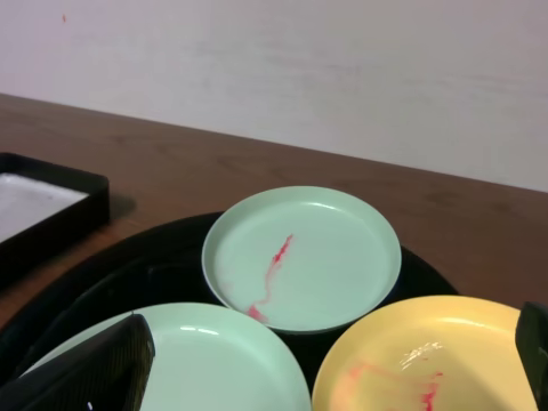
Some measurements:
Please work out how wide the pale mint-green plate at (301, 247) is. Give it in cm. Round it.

About 18 centimeters.

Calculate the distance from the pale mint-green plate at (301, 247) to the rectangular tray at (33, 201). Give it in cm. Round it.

About 31 centimeters.

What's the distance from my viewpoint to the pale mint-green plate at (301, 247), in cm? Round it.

About 37 centimeters.

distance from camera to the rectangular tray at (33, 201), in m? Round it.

About 0.41 meters.

